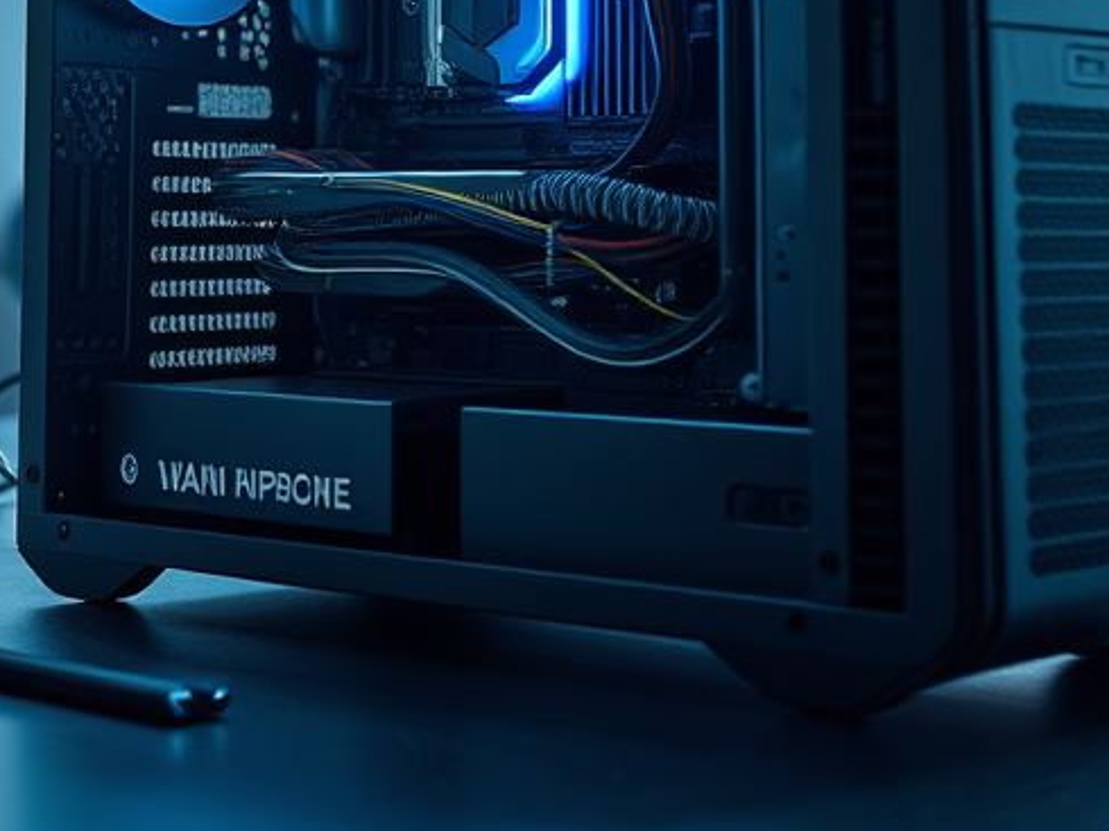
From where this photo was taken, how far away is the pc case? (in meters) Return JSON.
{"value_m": 1.3}
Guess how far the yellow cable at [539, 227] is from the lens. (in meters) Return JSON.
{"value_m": 1.3}
